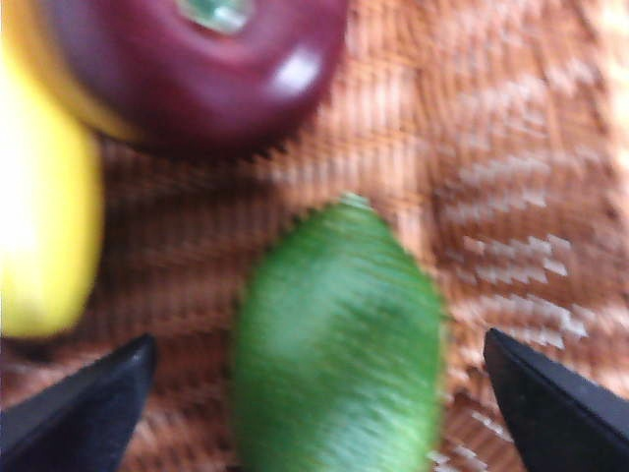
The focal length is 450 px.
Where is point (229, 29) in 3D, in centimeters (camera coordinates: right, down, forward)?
(-1.7, -3.8, 8.1)

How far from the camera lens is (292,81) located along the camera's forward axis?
0.087 m

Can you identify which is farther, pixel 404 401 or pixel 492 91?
pixel 492 91

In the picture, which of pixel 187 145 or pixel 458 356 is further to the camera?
pixel 458 356

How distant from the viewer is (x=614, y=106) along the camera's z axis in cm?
10.3

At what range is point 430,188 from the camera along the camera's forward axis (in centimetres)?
14.9

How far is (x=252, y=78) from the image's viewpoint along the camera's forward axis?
0.083 m

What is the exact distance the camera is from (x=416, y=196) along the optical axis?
0.497ft

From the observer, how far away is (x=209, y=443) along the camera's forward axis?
0.146m

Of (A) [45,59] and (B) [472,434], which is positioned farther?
(B) [472,434]

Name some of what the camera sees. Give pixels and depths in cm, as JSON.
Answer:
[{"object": "yellow banana", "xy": [44, 225], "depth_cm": 9.8}, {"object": "avocado", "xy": [339, 338], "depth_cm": 10.1}, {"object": "dark purple-red apple", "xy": [197, 69], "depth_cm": 8.0}]

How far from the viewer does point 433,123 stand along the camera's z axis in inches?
5.65

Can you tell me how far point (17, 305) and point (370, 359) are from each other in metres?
0.079

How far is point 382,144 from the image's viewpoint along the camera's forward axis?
0.148 metres

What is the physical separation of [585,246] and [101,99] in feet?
0.378

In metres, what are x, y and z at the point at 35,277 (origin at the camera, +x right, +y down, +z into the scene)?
(-0.063, 0.009, 0.099)

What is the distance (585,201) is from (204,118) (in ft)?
0.300
